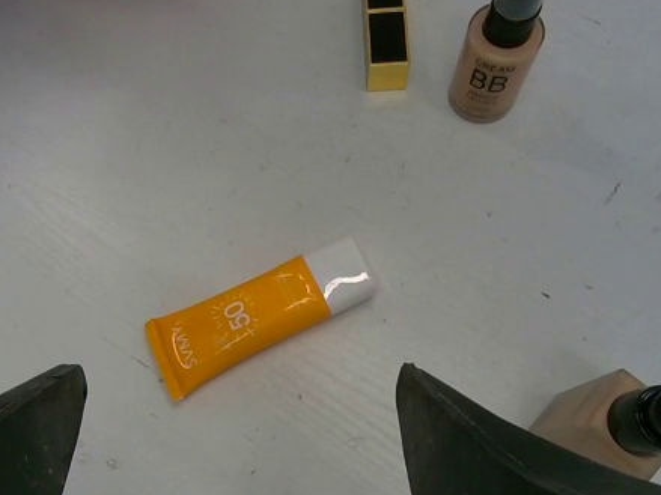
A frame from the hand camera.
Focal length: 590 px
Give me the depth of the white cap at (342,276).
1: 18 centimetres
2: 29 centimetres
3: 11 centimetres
2
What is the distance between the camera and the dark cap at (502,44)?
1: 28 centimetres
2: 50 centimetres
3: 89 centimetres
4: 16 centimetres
1
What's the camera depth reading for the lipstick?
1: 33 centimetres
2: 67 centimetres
1
